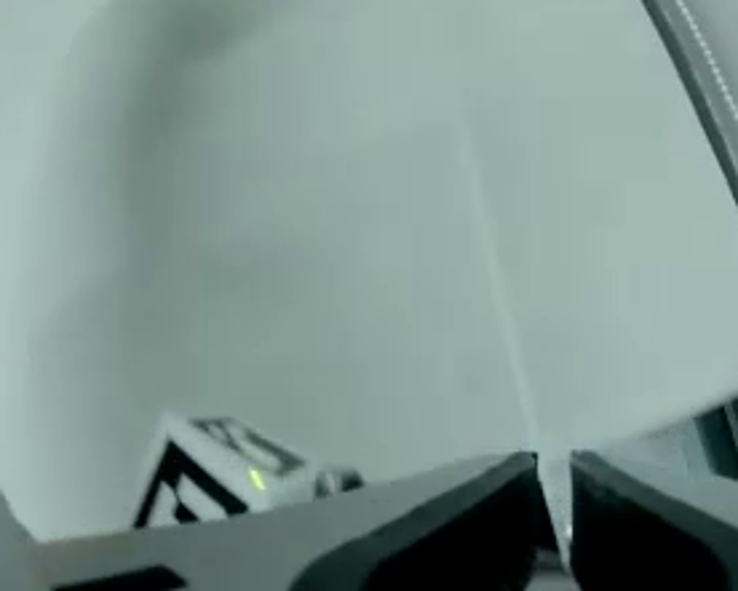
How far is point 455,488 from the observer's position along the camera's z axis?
86 mm

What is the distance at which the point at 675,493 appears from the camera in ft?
0.203

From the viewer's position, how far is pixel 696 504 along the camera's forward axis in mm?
56

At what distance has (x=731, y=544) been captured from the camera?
0.142ft

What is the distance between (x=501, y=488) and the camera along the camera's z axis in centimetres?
8.5
